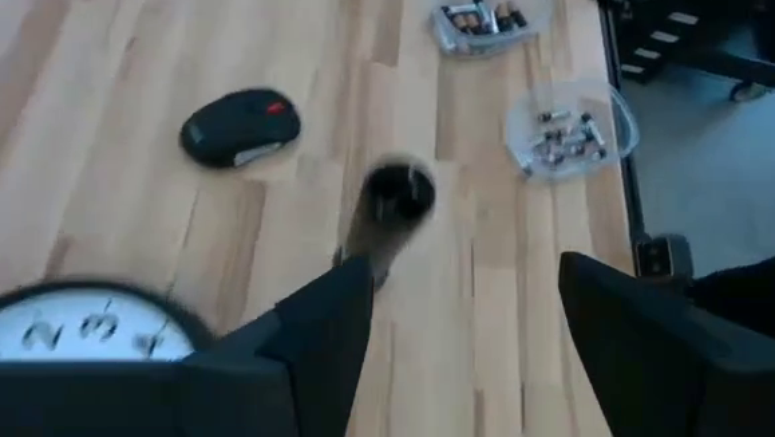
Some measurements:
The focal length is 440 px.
Copying the photo's arrangement of the computer mouse and the clock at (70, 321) onto a shelf, which side would the clock occupy, right or left? Left
If the clock is towed to the right on screen, is it being pulled toward the computer mouse? Yes
